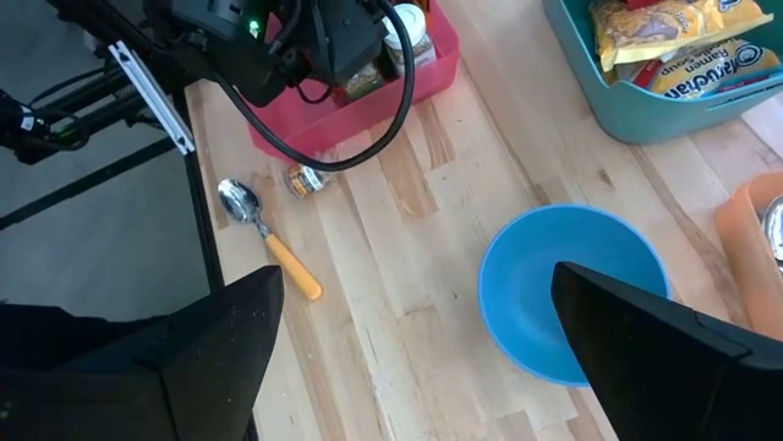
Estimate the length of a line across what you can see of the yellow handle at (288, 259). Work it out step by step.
Physical span ≈ 9.7 cm
Endpoints: (269, 234), (318, 297)
Span in the image = √((318 − 269)² + (297 − 234)²) = 80 px
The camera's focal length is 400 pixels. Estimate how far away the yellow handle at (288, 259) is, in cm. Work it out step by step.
Depth = focal length × physical span / span in the image = 400 × 9.7 / 80 = 48.5 cm
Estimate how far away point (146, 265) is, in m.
1.509
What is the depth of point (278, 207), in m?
0.496
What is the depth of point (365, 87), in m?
0.430
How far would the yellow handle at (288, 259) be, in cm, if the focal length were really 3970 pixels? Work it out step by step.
Depth = focal length × physical span / span in the image = 3970 × 9.7 / 80 = 481.4 cm
